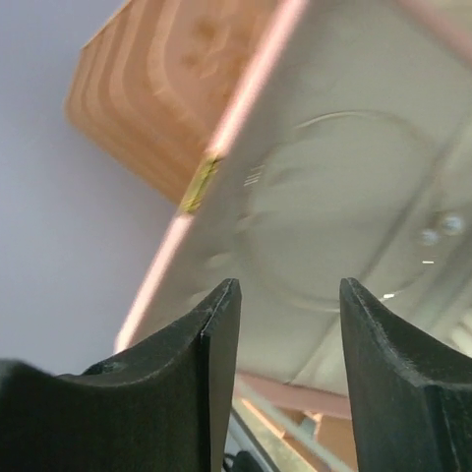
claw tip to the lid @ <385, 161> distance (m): 0.111
